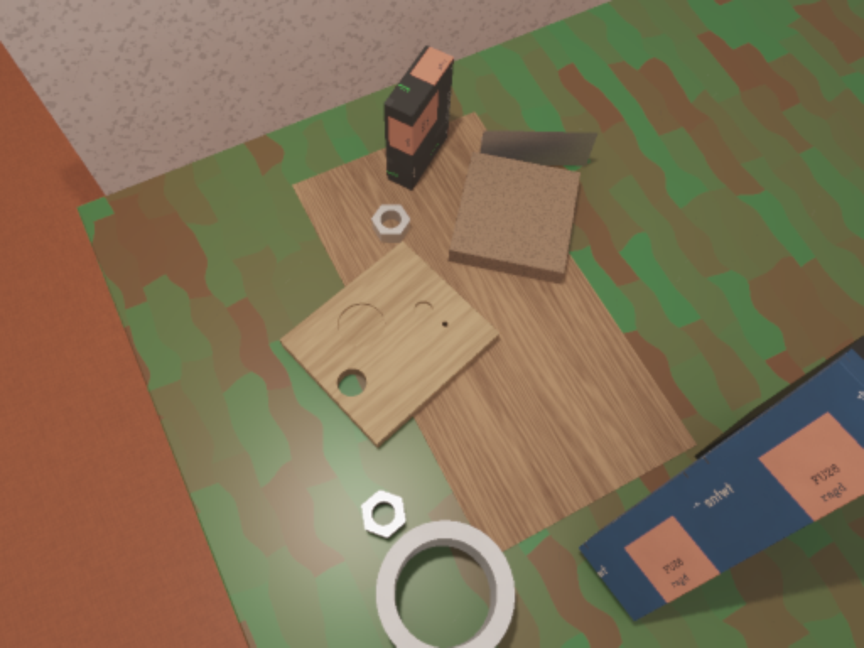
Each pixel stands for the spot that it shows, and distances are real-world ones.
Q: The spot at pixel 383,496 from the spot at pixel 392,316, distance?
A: around 16.1 cm
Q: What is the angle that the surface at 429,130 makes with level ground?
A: around 90°
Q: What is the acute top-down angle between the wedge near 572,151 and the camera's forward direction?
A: around 86°
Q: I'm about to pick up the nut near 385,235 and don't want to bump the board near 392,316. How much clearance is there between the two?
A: around 0.7 cm
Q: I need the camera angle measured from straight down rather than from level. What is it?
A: around 24°
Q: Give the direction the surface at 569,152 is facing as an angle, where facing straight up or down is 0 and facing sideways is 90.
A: around 90°
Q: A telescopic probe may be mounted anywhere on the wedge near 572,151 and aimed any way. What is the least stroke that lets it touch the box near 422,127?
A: around 3.7 cm
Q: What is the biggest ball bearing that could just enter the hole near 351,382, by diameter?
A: around 2.6 cm
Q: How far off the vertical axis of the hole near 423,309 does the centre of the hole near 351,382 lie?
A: around 9.4 cm
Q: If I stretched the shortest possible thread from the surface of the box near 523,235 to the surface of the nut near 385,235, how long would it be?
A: around 4.3 cm
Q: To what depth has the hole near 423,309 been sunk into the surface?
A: around 0.5 cm
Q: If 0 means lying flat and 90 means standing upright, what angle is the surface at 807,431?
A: around 58°
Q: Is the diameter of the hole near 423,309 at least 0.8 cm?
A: yes
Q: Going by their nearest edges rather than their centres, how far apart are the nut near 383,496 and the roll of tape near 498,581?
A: around 1.1 cm
